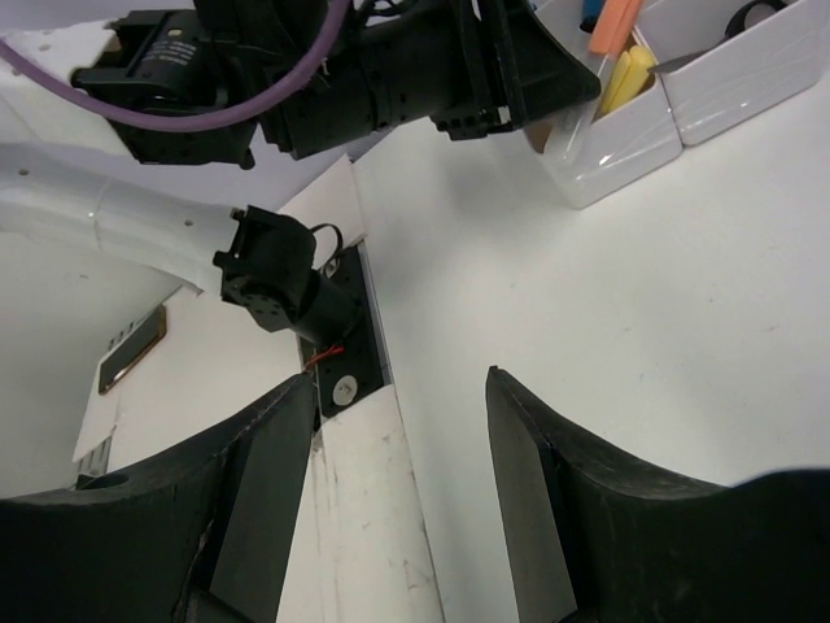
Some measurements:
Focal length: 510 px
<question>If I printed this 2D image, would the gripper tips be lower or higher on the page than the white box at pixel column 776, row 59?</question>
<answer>In the 2D image, the gripper tips appear lower than the white box at pixel column 776, row 59.</answer>
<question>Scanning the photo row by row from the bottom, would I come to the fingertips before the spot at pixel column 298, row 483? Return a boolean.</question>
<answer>False.</answer>
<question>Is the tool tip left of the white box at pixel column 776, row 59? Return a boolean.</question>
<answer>True</answer>
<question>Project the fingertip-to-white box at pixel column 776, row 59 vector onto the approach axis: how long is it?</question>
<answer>Estimated 25.1 cm.</answer>
